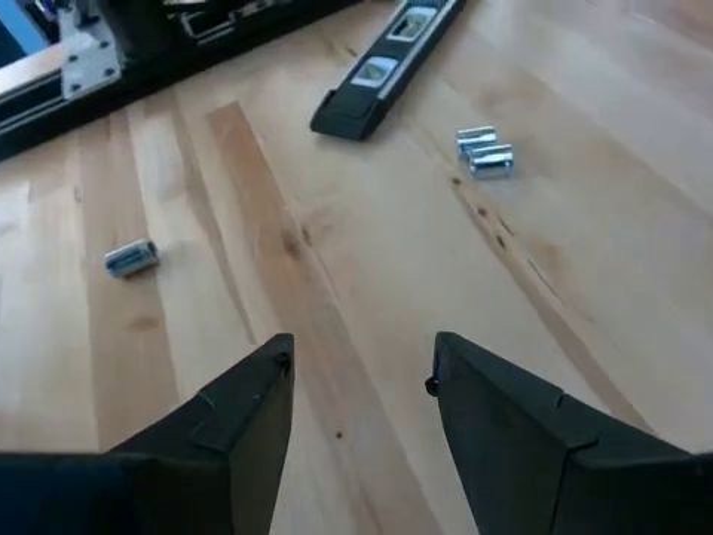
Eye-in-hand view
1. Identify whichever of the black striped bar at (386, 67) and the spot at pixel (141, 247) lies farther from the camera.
The black striped bar at (386, 67)
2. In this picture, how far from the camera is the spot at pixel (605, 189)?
9.9 in
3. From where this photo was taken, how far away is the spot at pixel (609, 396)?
7.7 in
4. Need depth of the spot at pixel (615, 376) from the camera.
7.8 in
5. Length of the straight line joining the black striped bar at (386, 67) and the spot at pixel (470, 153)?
3.9 in
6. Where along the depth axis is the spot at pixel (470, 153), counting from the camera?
10.6 in
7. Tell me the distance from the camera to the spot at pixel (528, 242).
9.5 in
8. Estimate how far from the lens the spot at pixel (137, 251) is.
10.7 in
